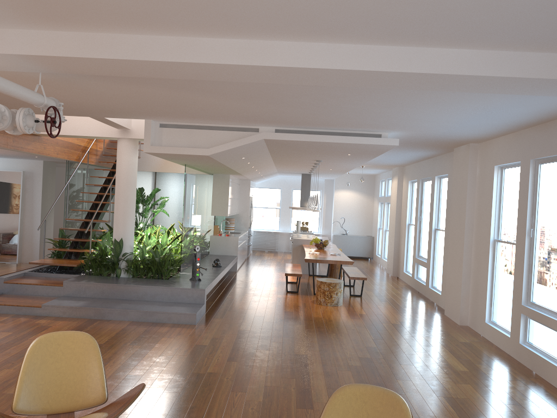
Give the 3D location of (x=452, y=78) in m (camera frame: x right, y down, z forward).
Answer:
(1.23, -0.92, 3.39)

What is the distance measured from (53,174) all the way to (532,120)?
10206 millimetres

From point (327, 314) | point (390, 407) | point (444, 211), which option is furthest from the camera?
point (444, 211)

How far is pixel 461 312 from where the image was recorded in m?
7.17

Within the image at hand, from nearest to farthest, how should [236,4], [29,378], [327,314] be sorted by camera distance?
[236,4]
[29,378]
[327,314]

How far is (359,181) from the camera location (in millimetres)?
15786

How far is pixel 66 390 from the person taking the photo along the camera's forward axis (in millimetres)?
3125

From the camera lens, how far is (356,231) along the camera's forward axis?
1581 centimetres

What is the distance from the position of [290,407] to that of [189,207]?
17.8ft

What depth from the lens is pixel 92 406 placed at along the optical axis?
311 cm

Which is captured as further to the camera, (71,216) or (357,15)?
(71,216)

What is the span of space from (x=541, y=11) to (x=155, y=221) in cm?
1054

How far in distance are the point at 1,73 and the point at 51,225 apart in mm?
7944

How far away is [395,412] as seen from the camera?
8.10ft

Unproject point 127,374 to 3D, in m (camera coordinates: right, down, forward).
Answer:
(-1.42, 1.56, 4.54)

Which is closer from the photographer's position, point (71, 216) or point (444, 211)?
point (444, 211)

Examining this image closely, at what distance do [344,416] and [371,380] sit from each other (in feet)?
7.63

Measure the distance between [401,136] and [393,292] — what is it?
401 cm

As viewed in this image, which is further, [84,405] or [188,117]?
[188,117]

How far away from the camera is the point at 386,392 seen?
2.54 m

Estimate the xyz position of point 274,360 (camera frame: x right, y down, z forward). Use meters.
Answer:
(-0.04, 1.62, 5.16)

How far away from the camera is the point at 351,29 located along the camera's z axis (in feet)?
9.91

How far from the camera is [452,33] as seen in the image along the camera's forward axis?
300 cm
